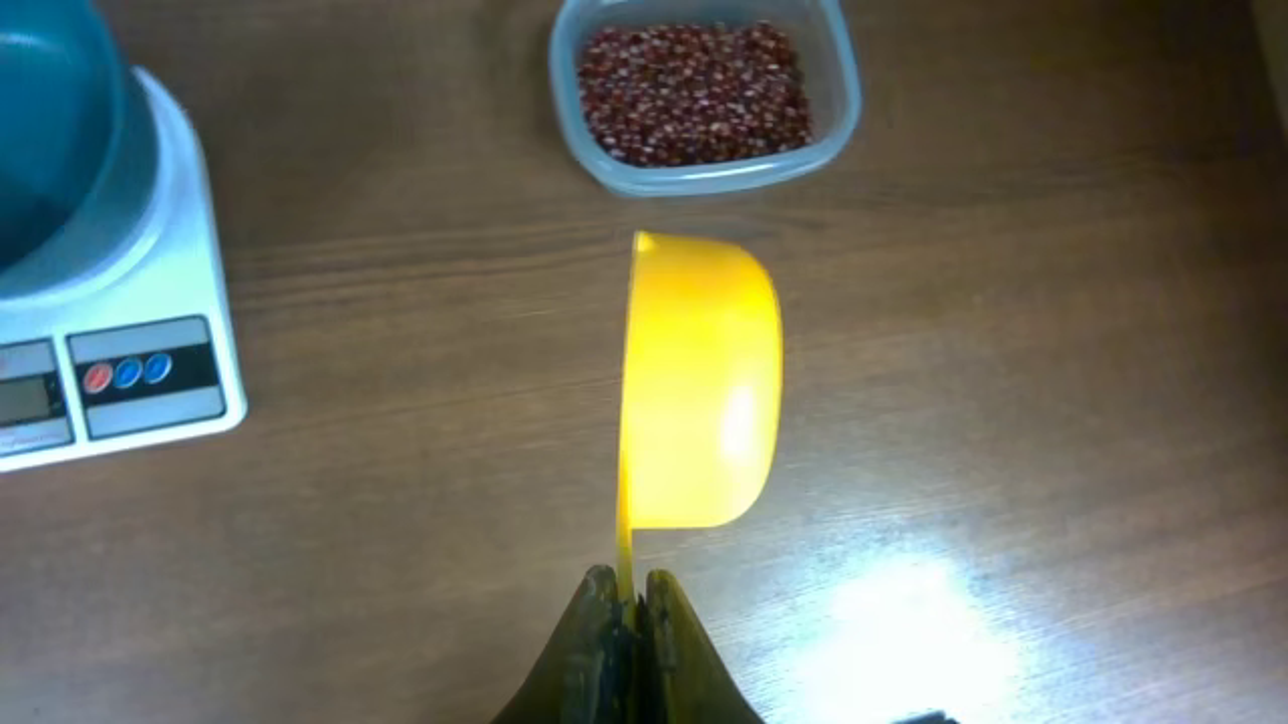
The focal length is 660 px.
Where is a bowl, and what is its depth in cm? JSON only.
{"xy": [691, 182], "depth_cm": 33.6}
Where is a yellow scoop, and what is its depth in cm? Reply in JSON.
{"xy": [705, 328], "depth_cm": 10.7}
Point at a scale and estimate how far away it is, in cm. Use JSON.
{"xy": [117, 350], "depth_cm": 33.7}
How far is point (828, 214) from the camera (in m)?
0.423
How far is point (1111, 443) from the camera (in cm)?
43.5
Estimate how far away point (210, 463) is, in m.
0.357
